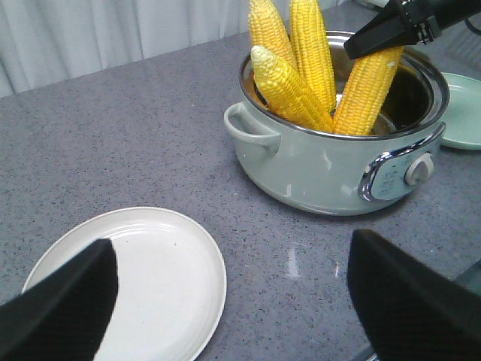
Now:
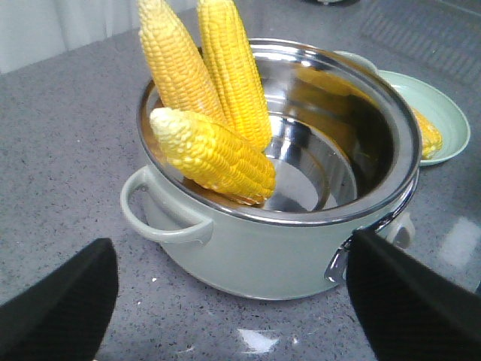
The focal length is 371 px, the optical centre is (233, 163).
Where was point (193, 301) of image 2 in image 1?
[261, 210]
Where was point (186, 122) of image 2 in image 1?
[271, 56]
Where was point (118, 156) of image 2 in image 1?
[219, 117]
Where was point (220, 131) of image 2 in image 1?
[292, 70]
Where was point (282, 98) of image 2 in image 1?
hidden
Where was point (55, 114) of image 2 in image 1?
[178, 87]
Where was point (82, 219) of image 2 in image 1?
[191, 152]
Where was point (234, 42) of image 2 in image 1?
[313, 28]
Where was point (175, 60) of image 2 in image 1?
[269, 34]
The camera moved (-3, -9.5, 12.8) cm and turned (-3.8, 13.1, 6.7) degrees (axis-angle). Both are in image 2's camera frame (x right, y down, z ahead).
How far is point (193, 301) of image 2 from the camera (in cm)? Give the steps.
Same point in image 1: (261, 210)
Lens distortion: small
Corrected for the turn = (261, 210) rotated by (3.8, -13.1, -6.7) degrees = (180, 187)
Parallax in y = 187 − 301 = -114 px
Pixels from centre = 187 − 163 = 24 px
Depth = (focal length × move down − pixels from centre × move ahead) ÷ parallax = (371 × (-9.5) − 24 × 12.8) ÷ (-114) = (-3524.5 − 307.2) ÷ (-114) = -3831.7 ÷ (-114) = 33.6 cm
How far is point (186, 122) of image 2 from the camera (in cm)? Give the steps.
Same point in image 1: (271, 56)
Lens distortion: small
Corrected for the turn = (271, 56) rotated by (3.8, -13.1, -6.7) degrees = (171, 29)
Parallax in y = 29 − 122 = -93 px
Pixels from centre = 29 − 163 = -134 px
Depth = (focal length × move down − pixels from centre × move ahead) ÷ parallax = (371 × (-9.5) − (-134) × 12.8) ÷ (-93) = (-3524.5 − (-1715.2)) ÷ (-93) = -1809.3 ÷ (-93) = 19.5 cm
